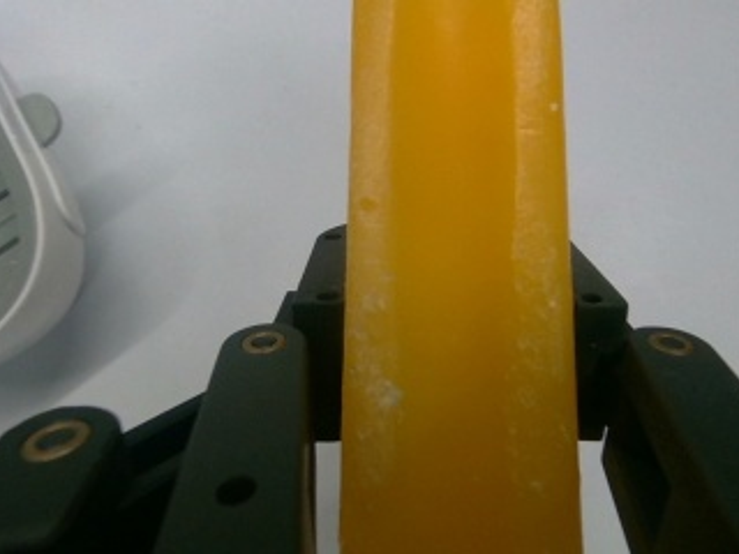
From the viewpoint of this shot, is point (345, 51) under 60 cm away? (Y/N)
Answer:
Y
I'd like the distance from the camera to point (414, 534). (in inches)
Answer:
~2.7 in
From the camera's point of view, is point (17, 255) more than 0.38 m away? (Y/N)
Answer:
N
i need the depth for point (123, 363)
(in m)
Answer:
~0.195 m
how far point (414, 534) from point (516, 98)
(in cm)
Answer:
~6.6 cm
